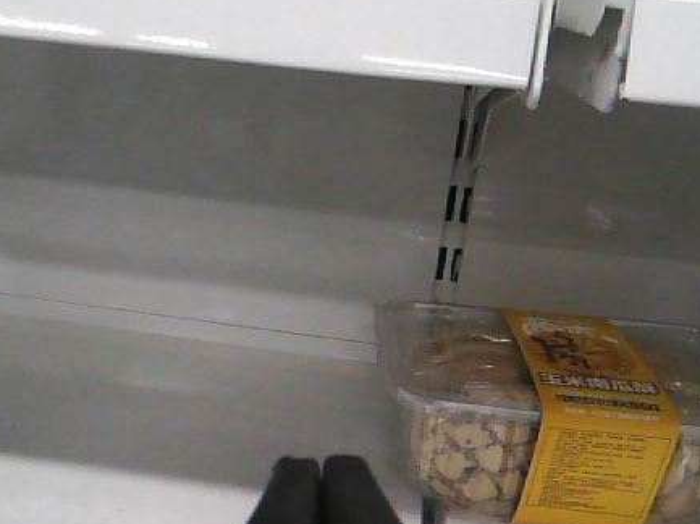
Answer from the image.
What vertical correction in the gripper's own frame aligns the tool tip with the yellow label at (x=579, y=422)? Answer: 136 millimeters down.
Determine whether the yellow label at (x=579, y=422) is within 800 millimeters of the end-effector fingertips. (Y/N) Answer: Y.
